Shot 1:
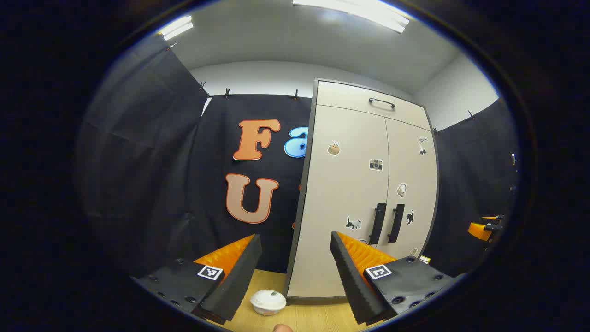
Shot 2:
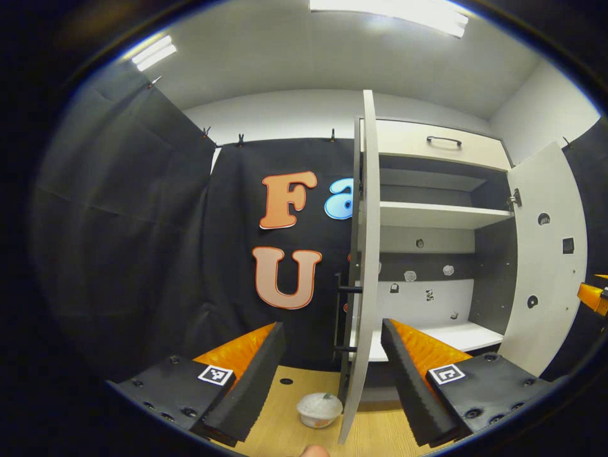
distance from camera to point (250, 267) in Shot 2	80.5 cm.
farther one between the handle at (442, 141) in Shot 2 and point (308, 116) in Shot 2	Point (308, 116) in Shot 2.
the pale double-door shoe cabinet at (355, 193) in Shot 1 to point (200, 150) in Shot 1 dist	97.7 cm.
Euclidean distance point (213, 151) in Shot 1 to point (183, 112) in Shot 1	38.8 cm.
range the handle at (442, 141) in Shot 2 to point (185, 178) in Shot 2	109.2 cm.
